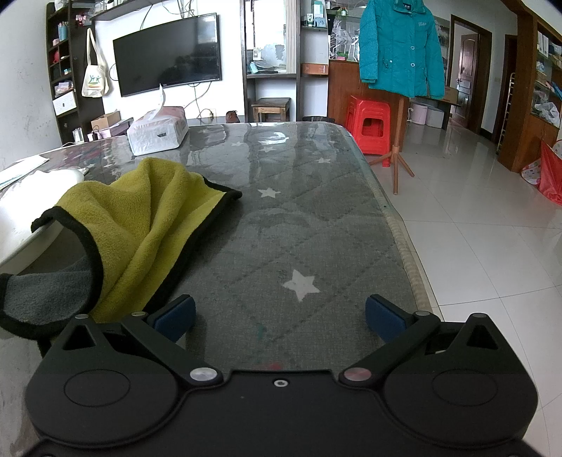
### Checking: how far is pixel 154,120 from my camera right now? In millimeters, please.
Pixel 154,120 appears at a camera distance of 357 mm.

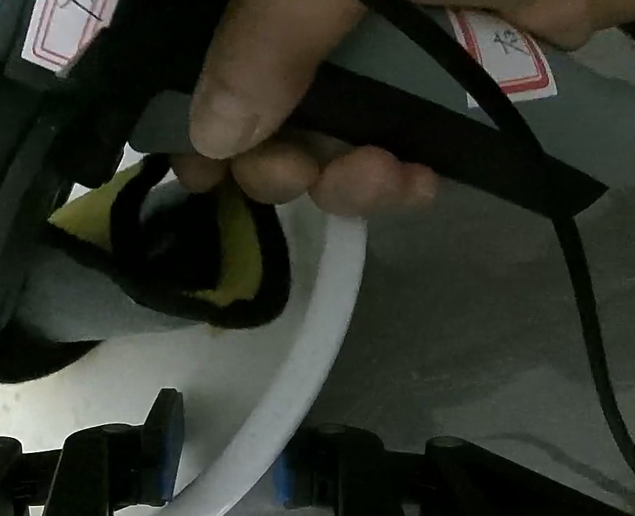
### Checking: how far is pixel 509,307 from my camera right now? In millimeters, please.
Pixel 509,307 appears at a camera distance of 158 mm.

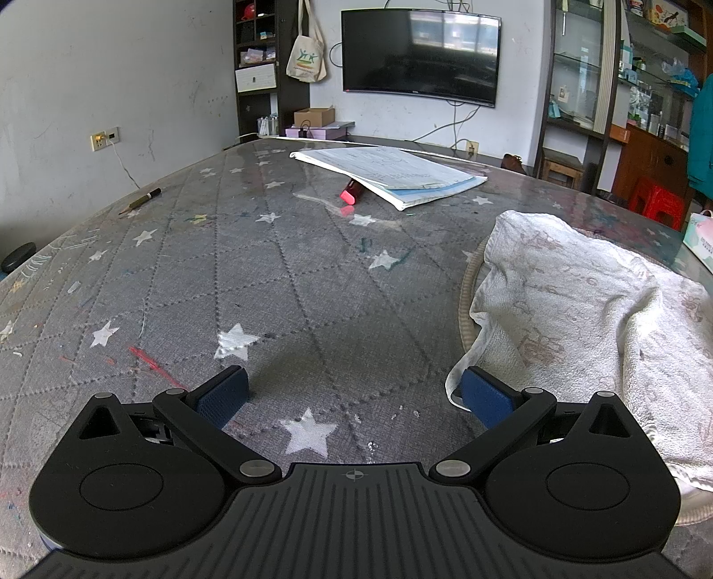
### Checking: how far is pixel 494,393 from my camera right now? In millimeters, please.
Pixel 494,393 appears at a camera distance of 101 mm.

